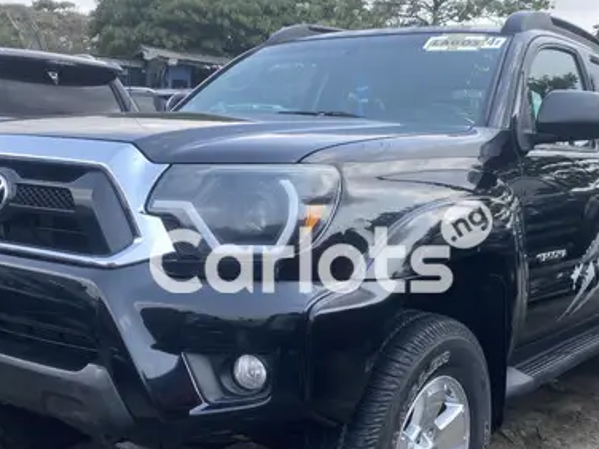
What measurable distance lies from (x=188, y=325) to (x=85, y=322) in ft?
0.96

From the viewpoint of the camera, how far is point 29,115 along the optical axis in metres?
5.80

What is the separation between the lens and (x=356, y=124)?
2909 millimetres

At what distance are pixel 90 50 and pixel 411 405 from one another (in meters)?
32.4

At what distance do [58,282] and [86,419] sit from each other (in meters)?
0.37

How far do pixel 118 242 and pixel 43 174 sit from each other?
0.37m

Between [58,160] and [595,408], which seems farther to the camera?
[595,408]

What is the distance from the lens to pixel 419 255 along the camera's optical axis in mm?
2490

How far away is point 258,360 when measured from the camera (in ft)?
7.10

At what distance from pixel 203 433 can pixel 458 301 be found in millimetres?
1095

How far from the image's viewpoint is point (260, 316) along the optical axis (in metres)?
2.15

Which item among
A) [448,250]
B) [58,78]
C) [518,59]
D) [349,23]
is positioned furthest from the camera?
[349,23]

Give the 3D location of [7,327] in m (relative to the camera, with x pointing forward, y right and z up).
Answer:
(2.45, -0.85, -0.30)

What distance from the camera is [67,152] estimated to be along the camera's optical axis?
2385 millimetres

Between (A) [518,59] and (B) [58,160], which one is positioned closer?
(B) [58,160]

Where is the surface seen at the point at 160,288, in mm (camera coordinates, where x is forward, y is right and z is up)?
(2182, -361, -168)

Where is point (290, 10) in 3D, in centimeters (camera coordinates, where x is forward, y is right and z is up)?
(2910, -29, 736)

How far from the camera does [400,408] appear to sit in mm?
2399

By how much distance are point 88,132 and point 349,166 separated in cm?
78

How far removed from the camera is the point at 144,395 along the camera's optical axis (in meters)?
2.14

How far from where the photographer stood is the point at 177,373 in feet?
7.02

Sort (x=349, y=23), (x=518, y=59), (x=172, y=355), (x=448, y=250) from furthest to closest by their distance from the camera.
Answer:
(x=349, y=23) → (x=518, y=59) → (x=448, y=250) → (x=172, y=355)
